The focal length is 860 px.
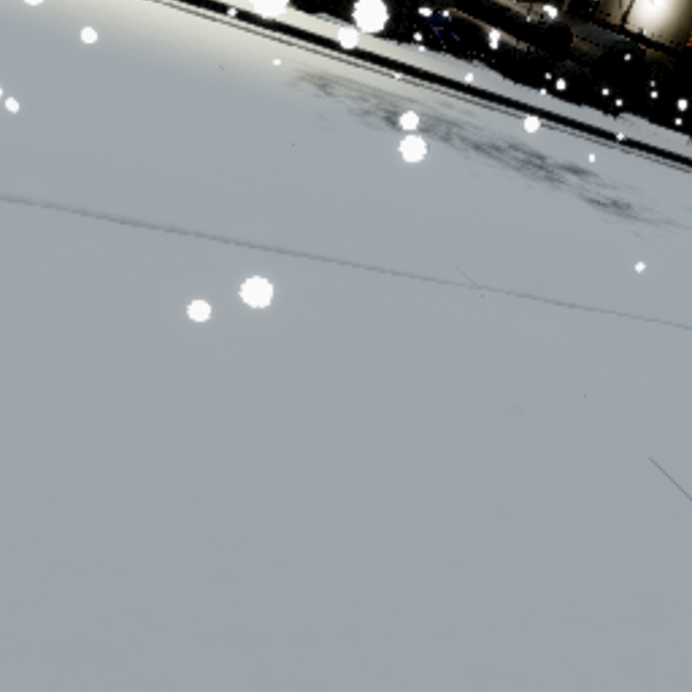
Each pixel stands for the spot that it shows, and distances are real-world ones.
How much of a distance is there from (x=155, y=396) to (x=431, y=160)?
8352 mm

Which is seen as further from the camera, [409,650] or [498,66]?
[498,66]

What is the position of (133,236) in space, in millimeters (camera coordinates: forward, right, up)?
(4925, -1121, 545)

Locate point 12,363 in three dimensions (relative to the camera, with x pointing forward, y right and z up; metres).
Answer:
(3.36, -1.23, -0.09)

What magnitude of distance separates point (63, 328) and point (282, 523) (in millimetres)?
1399

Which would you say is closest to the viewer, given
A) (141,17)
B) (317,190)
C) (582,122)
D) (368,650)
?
(368,650)

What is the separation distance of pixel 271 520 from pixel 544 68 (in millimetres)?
23944

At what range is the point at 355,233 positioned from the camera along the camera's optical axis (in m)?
7.30

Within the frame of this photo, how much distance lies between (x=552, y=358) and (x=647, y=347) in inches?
49.1

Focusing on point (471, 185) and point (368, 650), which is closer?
point (368, 650)

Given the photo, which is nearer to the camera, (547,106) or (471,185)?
(471,185)

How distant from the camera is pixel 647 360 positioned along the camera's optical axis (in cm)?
584

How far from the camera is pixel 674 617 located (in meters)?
3.09

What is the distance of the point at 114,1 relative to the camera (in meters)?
14.0

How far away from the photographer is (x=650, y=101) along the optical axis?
110 feet

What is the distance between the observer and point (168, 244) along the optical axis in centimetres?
494

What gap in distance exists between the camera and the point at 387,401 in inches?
159

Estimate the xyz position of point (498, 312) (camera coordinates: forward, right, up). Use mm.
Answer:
(5744, 1024, 190)

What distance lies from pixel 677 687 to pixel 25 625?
6.75 feet

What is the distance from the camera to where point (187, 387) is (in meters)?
3.59

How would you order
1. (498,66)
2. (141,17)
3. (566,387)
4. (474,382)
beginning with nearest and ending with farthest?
1. (474,382)
2. (566,387)
3. (141,17)
4. (498,66)

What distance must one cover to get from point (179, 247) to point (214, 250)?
0.23 metres

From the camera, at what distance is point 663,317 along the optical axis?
6902mm
